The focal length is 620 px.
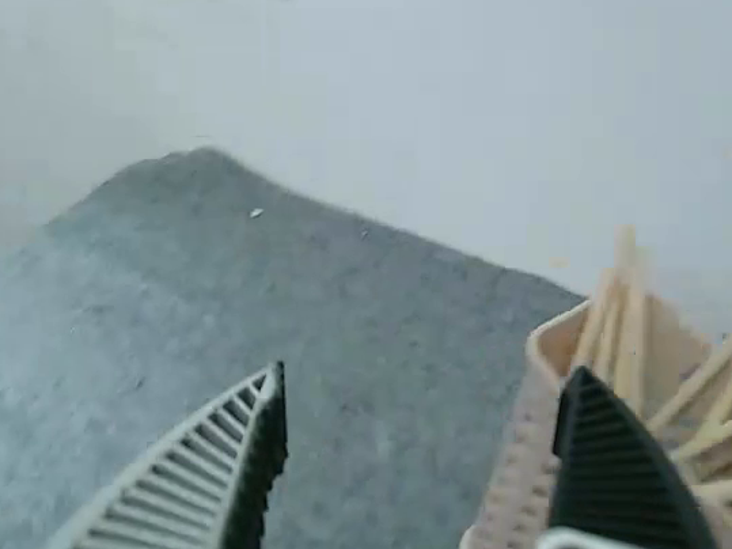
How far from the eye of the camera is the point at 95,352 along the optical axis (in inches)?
13.52

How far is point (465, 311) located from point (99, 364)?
22.7cm

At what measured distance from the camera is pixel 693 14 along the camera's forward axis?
350mm

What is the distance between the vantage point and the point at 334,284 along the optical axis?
1.338ft

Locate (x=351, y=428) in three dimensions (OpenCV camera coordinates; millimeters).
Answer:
(-8, 84, 338)

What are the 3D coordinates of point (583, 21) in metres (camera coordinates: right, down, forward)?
(0.131, -0.153, 0.377)

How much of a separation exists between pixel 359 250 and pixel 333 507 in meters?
0.181

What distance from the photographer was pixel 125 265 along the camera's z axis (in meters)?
0.385

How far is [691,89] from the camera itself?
37.7 cm

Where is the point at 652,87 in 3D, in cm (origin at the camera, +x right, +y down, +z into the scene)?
(17.5, -11.5, 38.6)

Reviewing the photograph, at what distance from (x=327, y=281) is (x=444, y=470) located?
0.142 metres

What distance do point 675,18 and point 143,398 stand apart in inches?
14.33

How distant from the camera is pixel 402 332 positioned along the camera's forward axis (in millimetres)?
390

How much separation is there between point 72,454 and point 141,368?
0.057 m

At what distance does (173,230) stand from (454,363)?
0.672 feet

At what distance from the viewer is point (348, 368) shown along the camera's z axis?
36.4cm

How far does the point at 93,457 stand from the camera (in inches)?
11.93

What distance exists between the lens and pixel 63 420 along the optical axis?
313 millimetres
